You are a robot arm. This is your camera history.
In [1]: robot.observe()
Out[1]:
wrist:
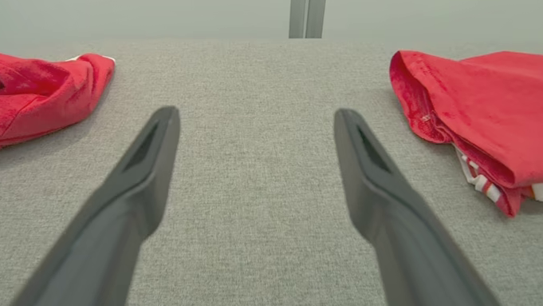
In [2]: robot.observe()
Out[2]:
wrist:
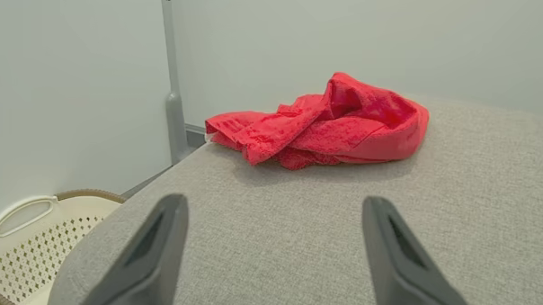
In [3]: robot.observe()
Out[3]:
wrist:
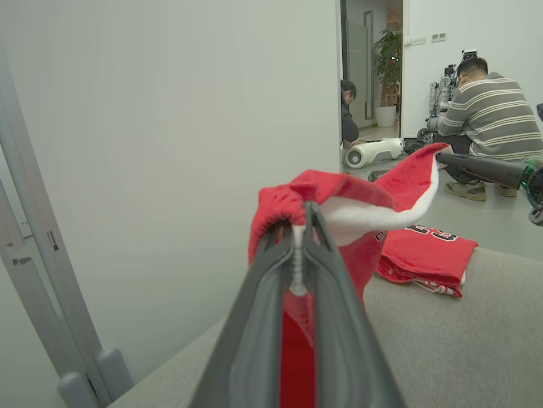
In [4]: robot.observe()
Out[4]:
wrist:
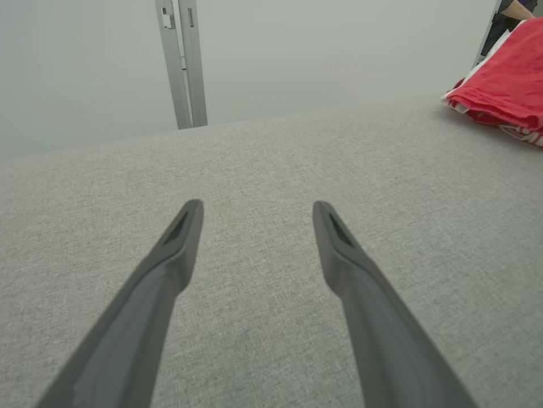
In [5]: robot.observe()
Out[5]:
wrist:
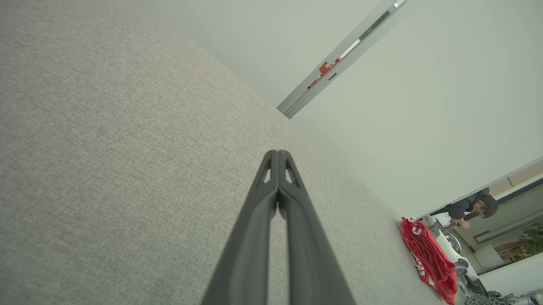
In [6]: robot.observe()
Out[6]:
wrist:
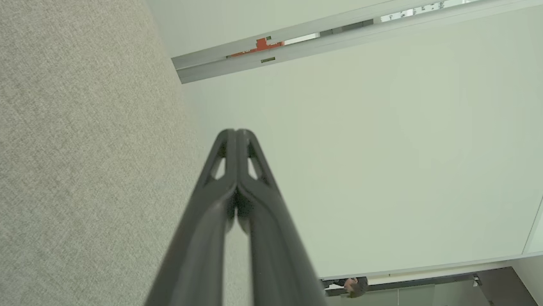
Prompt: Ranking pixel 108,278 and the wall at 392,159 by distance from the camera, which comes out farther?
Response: wall at 392,159

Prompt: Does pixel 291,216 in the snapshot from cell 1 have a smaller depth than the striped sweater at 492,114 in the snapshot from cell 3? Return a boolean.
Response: true

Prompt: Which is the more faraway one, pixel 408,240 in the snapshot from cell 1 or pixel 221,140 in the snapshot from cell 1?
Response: pixel 221,140 in the snapshot from cell 1

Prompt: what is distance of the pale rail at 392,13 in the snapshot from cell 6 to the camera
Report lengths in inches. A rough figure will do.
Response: 28

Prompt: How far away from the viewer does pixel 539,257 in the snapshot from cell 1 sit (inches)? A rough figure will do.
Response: 10

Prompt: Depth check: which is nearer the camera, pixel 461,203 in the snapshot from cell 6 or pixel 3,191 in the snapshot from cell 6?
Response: pixel 3,191 in the snapshot from cell 6

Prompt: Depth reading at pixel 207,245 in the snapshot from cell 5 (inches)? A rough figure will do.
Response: 8

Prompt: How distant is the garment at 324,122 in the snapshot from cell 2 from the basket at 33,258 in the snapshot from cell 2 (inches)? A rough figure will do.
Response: 25

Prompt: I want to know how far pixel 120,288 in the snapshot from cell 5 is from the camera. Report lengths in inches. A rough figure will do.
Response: 5

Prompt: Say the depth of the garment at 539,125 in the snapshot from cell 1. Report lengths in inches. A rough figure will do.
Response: 12

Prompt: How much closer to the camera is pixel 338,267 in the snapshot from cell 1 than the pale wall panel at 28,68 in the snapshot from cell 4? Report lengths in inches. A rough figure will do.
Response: 9

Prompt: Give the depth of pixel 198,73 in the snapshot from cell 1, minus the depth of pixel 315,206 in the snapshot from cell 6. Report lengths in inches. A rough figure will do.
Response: -26

